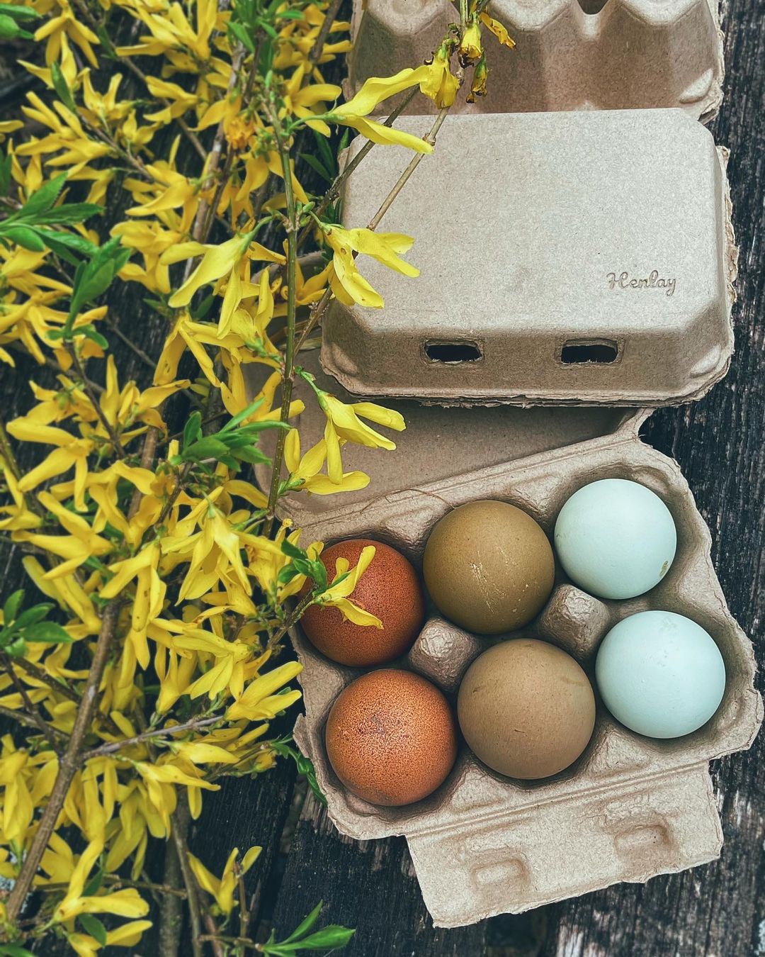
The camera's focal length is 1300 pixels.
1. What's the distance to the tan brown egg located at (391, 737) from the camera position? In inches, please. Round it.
17 inches
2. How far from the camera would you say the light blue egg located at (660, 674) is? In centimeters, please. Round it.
42 centimeters
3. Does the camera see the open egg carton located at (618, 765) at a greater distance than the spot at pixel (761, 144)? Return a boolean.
False
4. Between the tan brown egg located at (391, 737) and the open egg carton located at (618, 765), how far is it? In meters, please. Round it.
0.08 meters
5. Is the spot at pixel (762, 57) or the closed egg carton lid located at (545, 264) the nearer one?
The closed egg carton lid located at (545, 264)
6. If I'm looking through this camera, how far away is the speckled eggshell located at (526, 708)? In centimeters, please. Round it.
42 centimeters
